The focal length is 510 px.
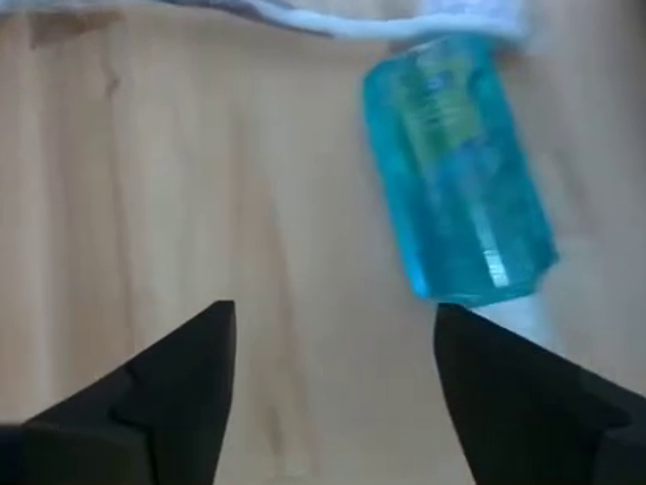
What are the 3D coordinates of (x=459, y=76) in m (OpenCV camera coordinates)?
(0.036, -0.044, 0.139)

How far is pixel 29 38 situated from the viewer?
190 millimetres

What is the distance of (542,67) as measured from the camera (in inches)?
5.90

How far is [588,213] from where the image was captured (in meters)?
0.142

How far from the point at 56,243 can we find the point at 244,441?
95 mm

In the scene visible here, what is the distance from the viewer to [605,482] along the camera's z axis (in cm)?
5.9

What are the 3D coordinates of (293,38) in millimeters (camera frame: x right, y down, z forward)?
(-10, -67, 167)

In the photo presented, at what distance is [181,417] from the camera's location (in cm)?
6.9

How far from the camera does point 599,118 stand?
14.5cm

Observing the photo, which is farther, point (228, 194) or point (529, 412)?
point (228, 194)

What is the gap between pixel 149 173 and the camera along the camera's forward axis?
0.171 m

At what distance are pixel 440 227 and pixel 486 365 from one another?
0.056 metres

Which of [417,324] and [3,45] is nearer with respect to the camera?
[417,324]

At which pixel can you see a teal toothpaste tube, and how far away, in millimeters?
[458, 186], 133 millimeters

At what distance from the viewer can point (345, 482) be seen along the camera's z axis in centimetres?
14.5

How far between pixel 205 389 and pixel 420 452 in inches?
3.30

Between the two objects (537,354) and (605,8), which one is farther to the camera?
(605,8)

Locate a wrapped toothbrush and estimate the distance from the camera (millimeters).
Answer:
(254,5), 165 millimeters

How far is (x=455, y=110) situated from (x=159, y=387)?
0.344 feet
